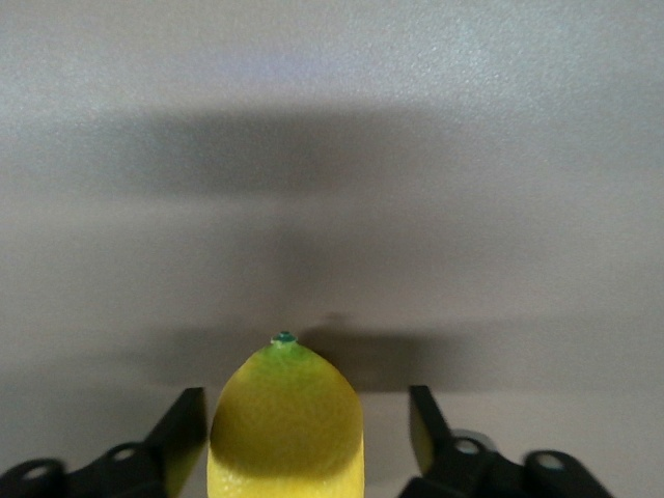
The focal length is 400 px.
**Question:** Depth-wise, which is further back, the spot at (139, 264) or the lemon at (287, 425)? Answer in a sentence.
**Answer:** Of the spot at (139, 264) and the lemon at (287, 425), the more remote from the camera is the spot at (139, 264).

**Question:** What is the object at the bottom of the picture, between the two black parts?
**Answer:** It is a yellow lemon with a green tip.

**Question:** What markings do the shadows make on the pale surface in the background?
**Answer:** They make soft, dark, blurry bands across it.

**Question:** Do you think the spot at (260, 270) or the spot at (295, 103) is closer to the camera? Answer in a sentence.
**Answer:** Between the spot at (260, 270) and the spot at (295, 103), the lens is nearest to the spot at (295, 103).

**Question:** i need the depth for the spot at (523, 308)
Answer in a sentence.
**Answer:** The camera sees the spot at (523, 308) at a depth of 15.3 centimeters.

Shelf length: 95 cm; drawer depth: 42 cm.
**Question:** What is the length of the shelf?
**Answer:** The shelf is 95 cm long.

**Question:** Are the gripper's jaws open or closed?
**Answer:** The jaws are open, with a gap between them.

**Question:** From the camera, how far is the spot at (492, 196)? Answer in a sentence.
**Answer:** From the lens, the spot at (492, 196) is about 14.1 centimeters away.

